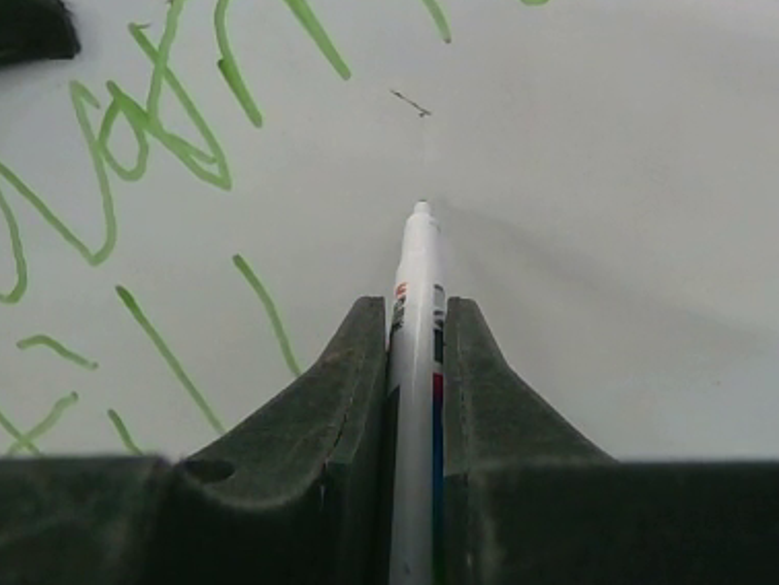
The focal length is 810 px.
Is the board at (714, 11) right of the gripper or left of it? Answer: Right
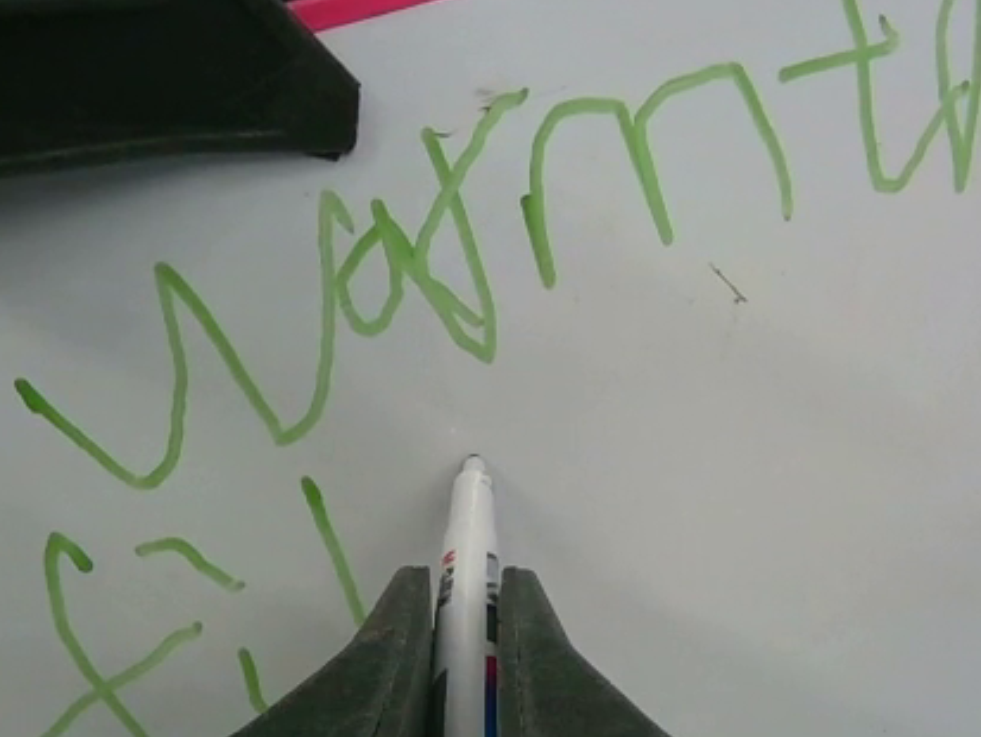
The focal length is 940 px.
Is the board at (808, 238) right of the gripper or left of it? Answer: Right
